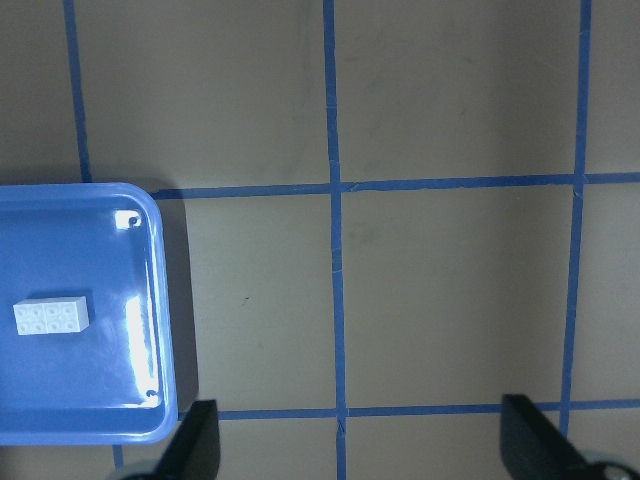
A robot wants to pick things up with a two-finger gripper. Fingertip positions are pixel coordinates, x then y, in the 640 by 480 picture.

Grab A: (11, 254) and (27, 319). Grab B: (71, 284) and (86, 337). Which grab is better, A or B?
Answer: B

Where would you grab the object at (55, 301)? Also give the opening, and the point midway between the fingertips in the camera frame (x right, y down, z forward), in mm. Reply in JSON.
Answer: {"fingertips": [[51, 287], [59, 337]], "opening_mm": 53, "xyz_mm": [-274, 74, 477]}

